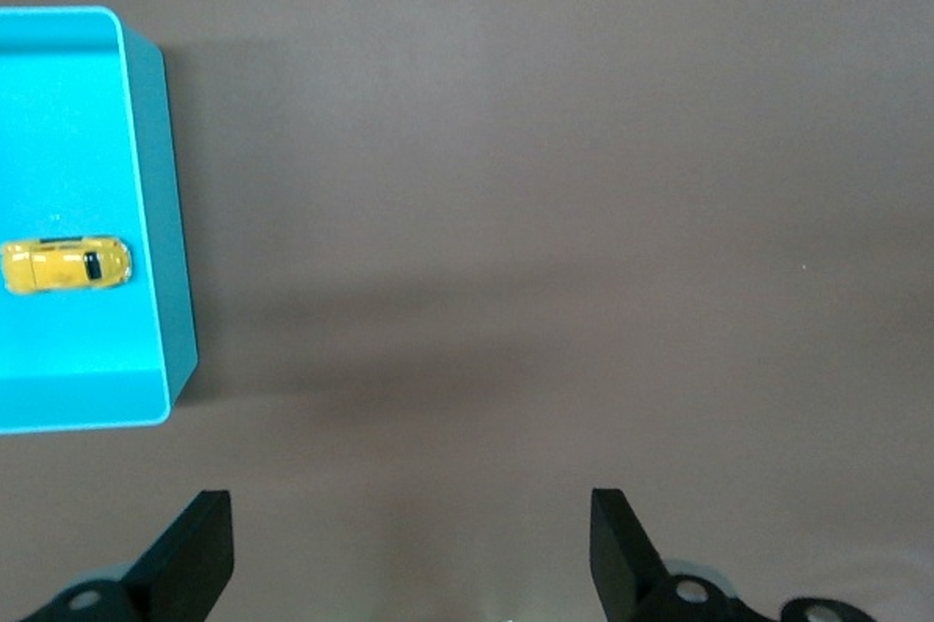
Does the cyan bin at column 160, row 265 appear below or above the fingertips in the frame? above
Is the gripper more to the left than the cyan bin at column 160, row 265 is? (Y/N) N
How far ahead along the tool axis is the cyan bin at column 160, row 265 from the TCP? roughly 31.7 centimeters
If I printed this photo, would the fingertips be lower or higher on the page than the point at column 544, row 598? higher
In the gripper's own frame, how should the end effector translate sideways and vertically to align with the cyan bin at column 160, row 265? left by 22.0 centimeters, then up by 3.8 centimeters
